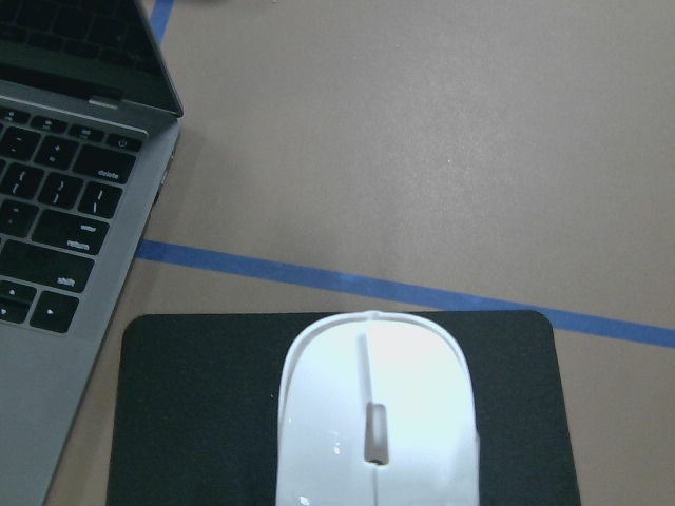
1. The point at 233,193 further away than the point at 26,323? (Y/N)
Y.
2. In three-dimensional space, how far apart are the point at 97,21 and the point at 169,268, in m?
0.108m.
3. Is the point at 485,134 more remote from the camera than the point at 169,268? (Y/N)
Y.
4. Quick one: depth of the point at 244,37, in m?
0.278m.
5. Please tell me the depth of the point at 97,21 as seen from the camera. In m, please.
0.191m.
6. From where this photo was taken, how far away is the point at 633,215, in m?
0.271m.
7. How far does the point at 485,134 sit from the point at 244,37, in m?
0.147m.
